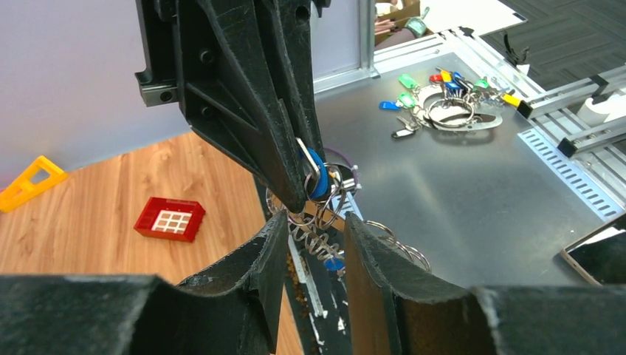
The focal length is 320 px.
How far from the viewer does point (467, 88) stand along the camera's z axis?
65.3 centimetres

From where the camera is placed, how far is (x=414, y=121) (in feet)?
2.092

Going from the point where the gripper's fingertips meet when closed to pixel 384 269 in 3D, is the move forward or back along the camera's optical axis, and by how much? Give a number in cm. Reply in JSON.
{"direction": "back", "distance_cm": 6.7}

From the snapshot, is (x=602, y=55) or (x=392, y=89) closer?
(x=392, y=89)

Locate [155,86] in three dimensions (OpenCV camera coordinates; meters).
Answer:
(-0.081, -0.046, 0.157)

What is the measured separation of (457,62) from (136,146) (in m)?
0.778

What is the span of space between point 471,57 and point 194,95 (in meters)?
0.763

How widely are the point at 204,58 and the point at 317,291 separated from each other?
0.395 metres

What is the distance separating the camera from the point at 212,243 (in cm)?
53.6

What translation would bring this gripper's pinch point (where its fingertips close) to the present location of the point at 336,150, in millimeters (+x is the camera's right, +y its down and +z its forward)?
(35, -75, 465)

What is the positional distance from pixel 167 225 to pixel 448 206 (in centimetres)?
48.2

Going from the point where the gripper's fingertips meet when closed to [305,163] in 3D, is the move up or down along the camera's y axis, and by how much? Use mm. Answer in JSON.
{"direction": "up", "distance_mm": 24}

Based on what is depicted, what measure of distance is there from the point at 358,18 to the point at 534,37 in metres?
2.147

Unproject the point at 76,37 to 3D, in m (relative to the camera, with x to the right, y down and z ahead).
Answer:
(-0.422, -0.249, 0.549)

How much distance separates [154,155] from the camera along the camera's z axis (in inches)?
26.49

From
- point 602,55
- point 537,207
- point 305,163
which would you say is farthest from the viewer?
point 602,55

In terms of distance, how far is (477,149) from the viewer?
0.583m

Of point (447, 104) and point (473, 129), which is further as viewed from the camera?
point (447, 104)

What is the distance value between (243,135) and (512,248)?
1.538ft

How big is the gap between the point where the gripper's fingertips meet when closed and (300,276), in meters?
0.362

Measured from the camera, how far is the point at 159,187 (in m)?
0.620

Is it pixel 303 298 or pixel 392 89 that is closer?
pixel 303 298

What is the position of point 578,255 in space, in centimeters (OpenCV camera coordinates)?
(36.5, 10.5, 44.3)

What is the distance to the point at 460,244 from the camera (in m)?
0.483

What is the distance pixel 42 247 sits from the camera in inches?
22.42

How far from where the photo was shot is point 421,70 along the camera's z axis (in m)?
0.734

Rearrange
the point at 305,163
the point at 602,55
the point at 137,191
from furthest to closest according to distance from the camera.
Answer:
the point at 602,55, the point at 137,191, the point at 305,163
